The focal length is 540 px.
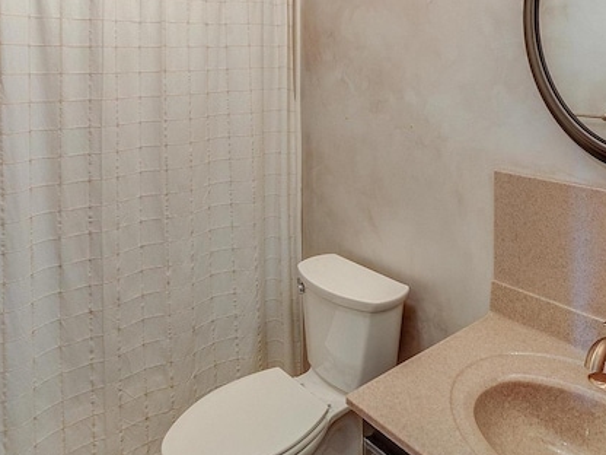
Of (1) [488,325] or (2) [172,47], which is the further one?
(2) [172,47]

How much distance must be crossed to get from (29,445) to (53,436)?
66 mm

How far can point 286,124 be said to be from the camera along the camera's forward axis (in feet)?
6.72

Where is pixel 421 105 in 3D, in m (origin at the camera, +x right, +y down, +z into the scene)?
(0.35, -0.36, 1.57)

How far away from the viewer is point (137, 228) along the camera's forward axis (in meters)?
1.85

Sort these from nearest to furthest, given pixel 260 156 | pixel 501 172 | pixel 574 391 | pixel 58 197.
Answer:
pixel 574 391, pixel 501 172, pixel 58 197, pixel 260 156

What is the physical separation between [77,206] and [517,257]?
1.31 m

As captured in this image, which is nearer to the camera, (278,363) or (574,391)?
(574,391)

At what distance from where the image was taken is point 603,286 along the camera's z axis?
119 centimetres

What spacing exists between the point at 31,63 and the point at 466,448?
1515mm

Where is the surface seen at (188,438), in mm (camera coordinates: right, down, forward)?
(-314, 583, 1544)

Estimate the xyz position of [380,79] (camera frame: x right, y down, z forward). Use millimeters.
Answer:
(249, -470, 1691)

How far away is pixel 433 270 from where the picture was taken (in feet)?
5.34

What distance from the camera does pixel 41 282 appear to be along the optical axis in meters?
1.71

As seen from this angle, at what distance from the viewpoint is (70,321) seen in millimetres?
1783

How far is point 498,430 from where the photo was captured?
1.12 metres

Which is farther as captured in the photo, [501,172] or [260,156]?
[260,156]

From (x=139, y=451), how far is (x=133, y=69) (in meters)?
1.32

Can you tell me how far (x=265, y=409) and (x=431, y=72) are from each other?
1096mm

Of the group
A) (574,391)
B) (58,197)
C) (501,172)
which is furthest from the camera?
(58,197)

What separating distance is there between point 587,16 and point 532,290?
660mm

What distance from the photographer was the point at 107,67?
1.71 m

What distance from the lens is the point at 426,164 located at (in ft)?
5.21
